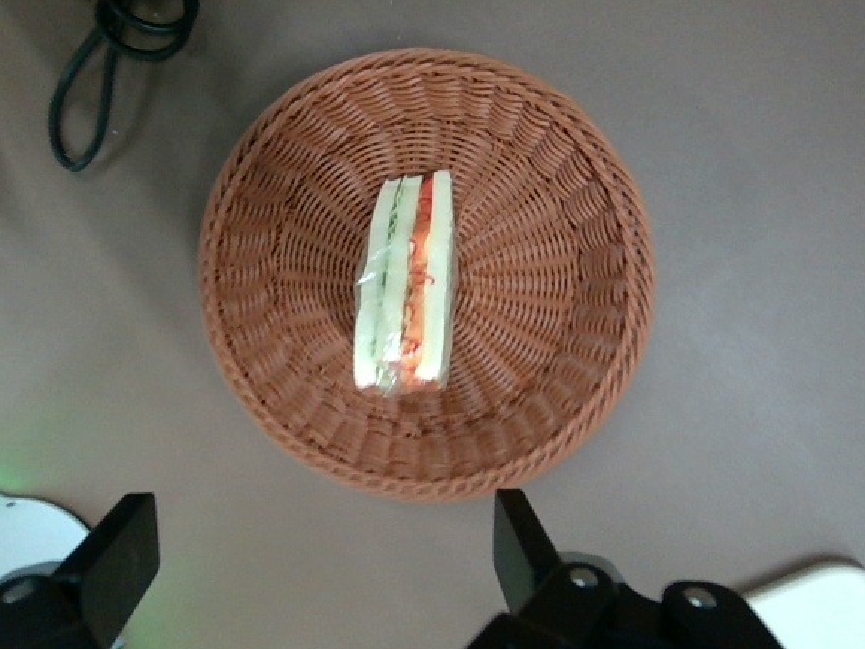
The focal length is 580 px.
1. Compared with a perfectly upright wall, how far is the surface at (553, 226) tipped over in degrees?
83°
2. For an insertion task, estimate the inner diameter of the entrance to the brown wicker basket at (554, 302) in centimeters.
27.5 cm
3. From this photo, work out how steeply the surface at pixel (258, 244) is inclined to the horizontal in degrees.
58°
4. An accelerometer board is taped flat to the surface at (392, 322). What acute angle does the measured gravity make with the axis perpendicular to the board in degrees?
45°
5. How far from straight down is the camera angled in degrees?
14°
